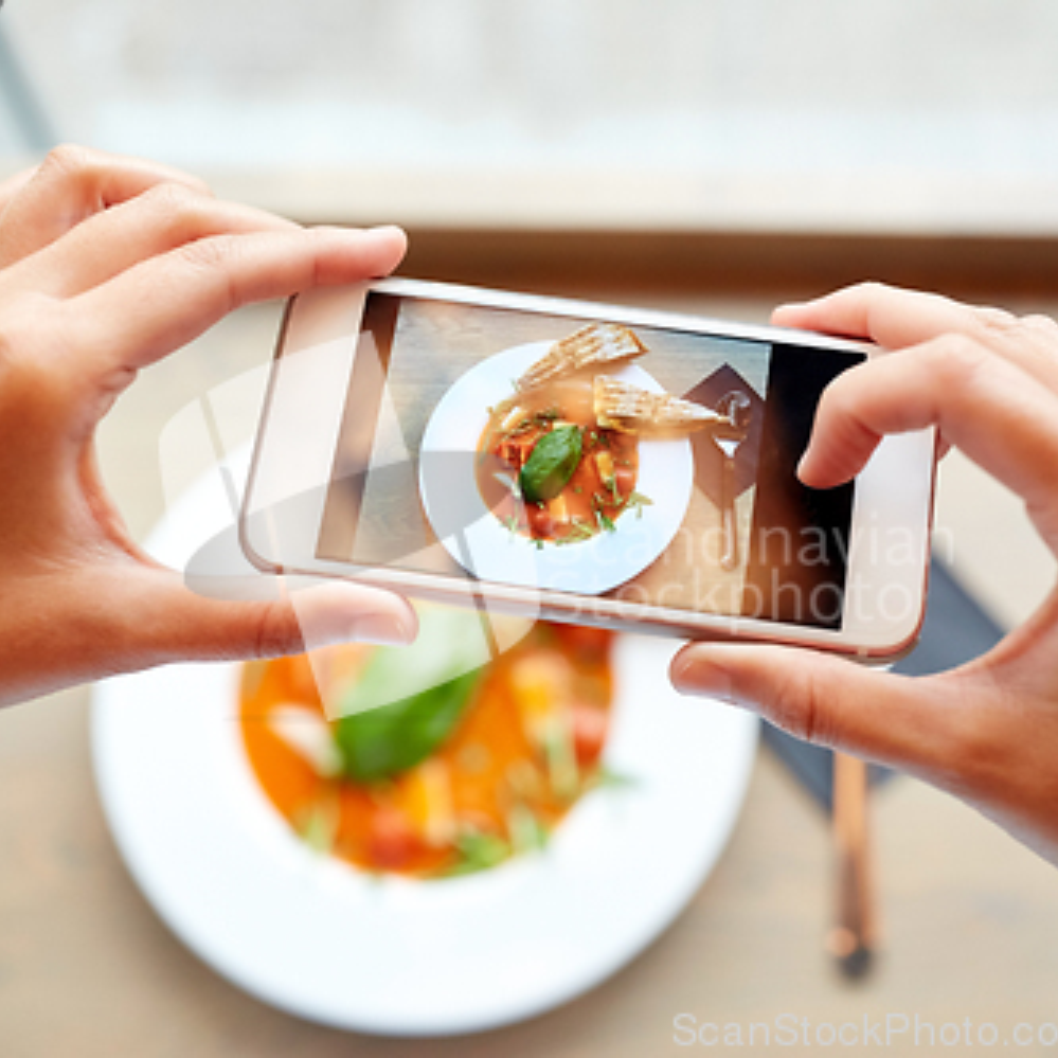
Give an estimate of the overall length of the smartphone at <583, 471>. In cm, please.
Probably 13.6 cm.
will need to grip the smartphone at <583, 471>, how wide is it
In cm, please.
6.4 cm wide.
